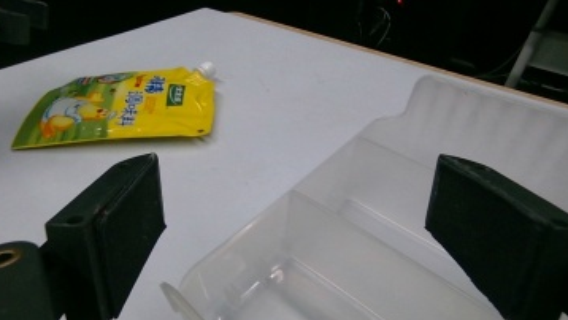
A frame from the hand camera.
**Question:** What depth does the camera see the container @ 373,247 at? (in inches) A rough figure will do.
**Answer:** around 7 inches

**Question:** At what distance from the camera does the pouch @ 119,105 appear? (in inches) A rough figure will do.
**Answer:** around 14 inches

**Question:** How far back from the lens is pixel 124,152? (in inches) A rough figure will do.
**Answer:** around 13 inches

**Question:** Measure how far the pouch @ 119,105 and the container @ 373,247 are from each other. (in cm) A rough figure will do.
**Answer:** around 31 centimetres

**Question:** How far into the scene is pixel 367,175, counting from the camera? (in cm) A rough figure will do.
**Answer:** around 26 centimetres

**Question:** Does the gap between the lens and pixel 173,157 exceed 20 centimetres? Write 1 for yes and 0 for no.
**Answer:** 1

